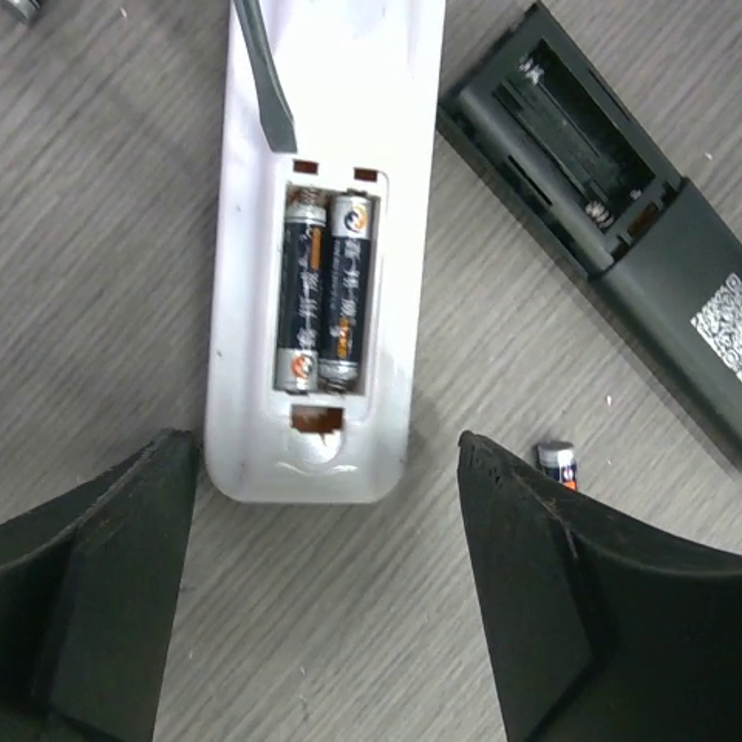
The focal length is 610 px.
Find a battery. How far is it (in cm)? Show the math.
Location: (342, 339)
Edges: (338, 391), (354, 193)
Size in the image = √((354 − 338)² + (391 − 193)²) = 199 px
True size ≈ 4.5 cm
Depth = focal length × true size / size in the image = 610 × 4.5 / 199 = 13.8 cm
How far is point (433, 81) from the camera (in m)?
0.139
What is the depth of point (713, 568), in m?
0.069
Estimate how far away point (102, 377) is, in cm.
14.8
